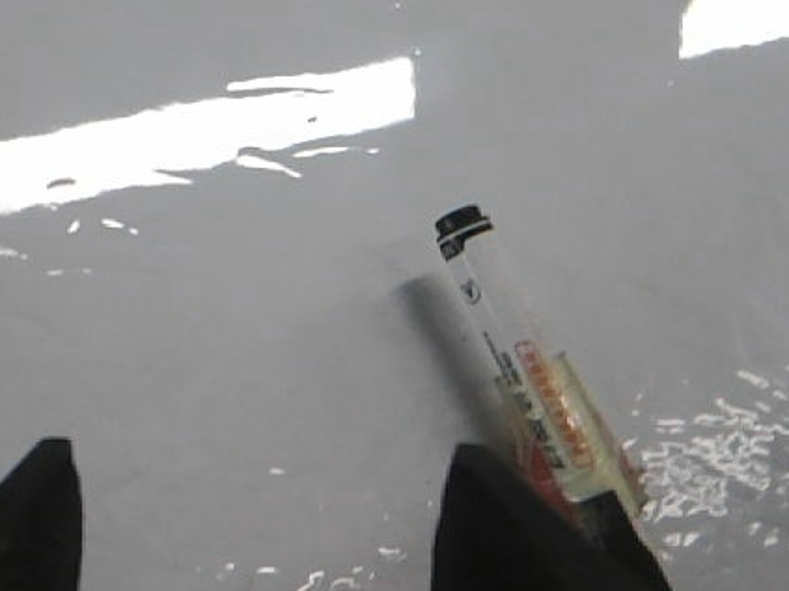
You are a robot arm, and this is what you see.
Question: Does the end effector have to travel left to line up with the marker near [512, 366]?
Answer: No

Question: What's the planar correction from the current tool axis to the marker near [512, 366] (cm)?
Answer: Right: 6.7 cm, then down: 4.1 cm.

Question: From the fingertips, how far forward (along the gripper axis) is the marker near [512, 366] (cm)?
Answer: Approx. 11.2 cm.

